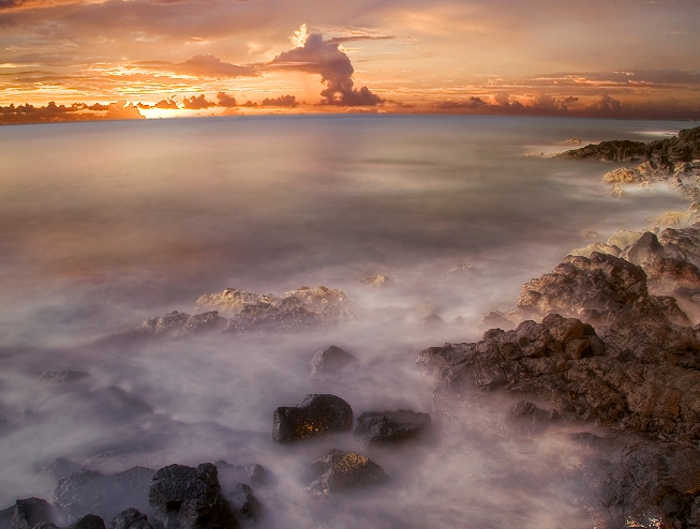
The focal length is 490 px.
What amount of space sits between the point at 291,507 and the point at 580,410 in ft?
9.22

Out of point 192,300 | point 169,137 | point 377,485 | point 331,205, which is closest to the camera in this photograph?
point 377,485

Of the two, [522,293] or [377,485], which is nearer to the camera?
[377,485]

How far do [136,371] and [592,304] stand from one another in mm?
5885

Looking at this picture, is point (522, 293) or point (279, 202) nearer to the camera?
point (522, 293)

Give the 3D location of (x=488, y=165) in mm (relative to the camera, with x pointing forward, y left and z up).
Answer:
(19847, -5541, 3960)

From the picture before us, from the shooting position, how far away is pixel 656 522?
3.29m

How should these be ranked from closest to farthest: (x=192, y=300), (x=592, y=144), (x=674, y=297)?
(x=674, y=297) < (x=192, y=300) < (x=592, y=144)

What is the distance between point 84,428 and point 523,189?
14.0m

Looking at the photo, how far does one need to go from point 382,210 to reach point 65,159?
710 inches

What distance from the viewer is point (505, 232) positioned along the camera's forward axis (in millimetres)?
11496

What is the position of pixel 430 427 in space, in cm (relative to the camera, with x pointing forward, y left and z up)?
(474, -78, -159)

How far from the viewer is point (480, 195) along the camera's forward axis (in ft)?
49.6

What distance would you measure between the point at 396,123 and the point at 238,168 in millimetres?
31674

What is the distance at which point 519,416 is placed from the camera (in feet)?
15.3

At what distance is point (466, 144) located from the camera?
26.3 meters

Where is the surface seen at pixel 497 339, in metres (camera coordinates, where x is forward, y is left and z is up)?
(5.58, -1.68, -0.86)

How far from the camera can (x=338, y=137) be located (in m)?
34.9

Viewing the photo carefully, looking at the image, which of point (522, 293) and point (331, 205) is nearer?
point (522, 293)

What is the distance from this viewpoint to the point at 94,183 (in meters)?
17.7

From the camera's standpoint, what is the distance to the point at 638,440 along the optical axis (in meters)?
4.19

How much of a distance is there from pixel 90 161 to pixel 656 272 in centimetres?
2365

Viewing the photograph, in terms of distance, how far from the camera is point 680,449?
12.8ft
